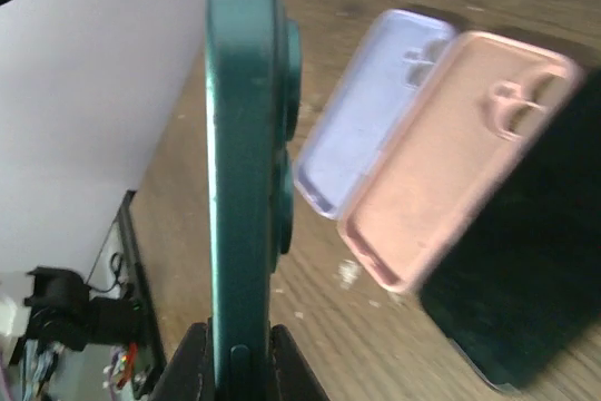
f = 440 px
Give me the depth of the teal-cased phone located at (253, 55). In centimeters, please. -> The estimated depth of the teal-cased phone located at (253, 55) from the camera is 5.2 centimeters.
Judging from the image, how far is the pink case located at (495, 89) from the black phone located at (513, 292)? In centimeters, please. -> The straight-line distance between the pink case located at (495, 89) and the black phone located at (513, 292) is 11.2 centimeters.
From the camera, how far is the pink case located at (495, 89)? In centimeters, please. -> Along the camera's viewing axis, the pink case located at (495, 89) is 24.0 centimeters out.
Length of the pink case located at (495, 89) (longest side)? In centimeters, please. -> Physically, the pink case located at (495, 89) is about 15.2 centimeters in length.
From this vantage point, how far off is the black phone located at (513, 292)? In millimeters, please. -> The black phone located at (513, 292) sits 202 millimeters from the camera.
